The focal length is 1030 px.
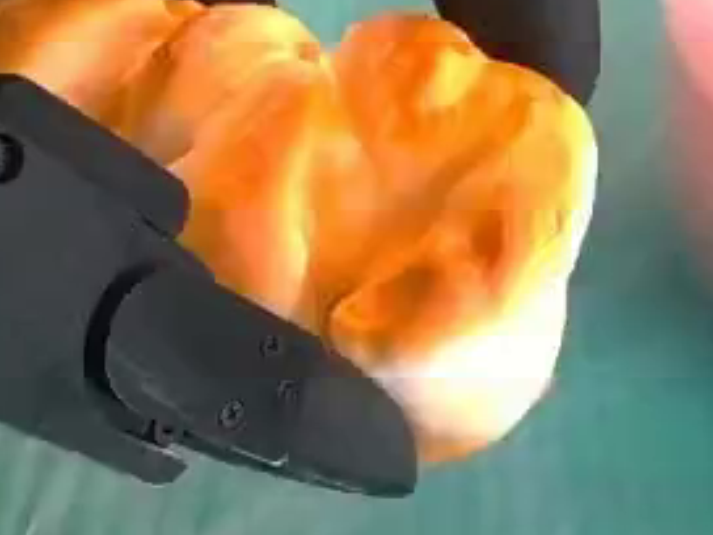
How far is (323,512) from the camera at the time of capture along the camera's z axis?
255 millimetres

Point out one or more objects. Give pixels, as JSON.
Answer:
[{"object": "golden bread", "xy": [349, 192]}]

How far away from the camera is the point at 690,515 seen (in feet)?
0.88

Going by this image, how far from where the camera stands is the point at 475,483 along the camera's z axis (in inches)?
10.49

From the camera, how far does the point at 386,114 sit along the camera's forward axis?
0.420ft

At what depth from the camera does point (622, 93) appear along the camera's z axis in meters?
0.39

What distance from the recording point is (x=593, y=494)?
269 millimetres

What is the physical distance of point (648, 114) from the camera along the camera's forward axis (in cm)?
38.2
